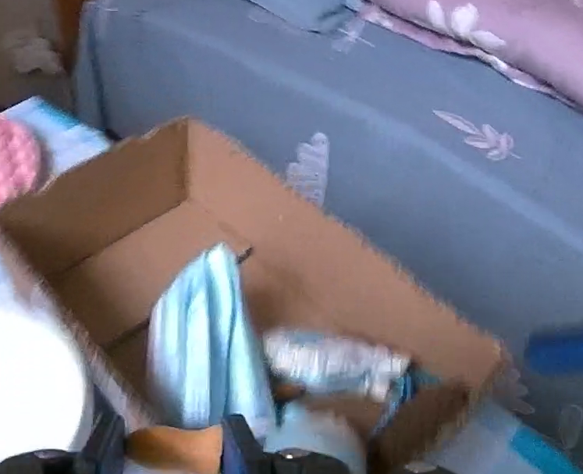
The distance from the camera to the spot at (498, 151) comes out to 0.678 metres.
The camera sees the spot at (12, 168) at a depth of 0.393 metres.
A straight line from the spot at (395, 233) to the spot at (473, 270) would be 0.116 metres long.
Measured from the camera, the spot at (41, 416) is 0.194 metres away.
